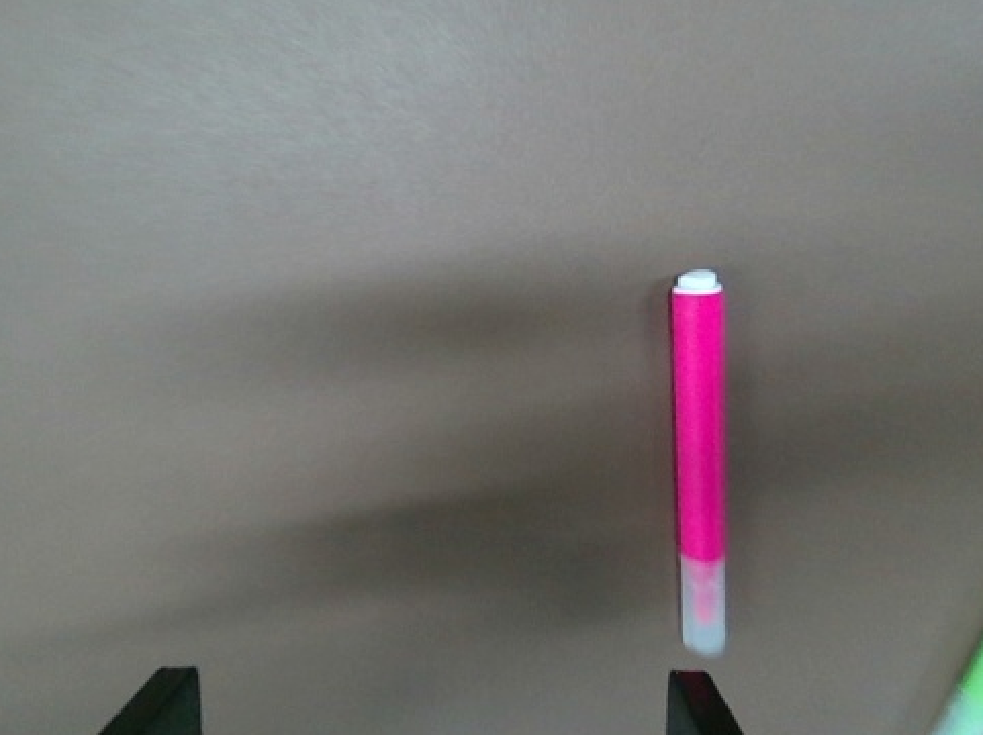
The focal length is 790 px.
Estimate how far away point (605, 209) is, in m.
0.243
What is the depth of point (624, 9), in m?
0.229
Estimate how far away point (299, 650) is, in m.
0.271
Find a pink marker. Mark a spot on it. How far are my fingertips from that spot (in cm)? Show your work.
Where the fingertips would meet: pixel (436, 687), depth ~ 16.4 cm
Pink marker: pixel (699, 460), depth ~ 25.9 cm
Ahead = object depth - fingertip depth = 25.9 - 16.4 = 9.5 cm
Right of the fingertips ~ 8.0 cm
Down from the fingertips ~ -3.9 cm
Straight-line distance = sqrt(ahead**2 + right**2 + down**2) = sqrt(9.5**2 + 8.0**2 + (-3.9)**2) = 13.0 cm
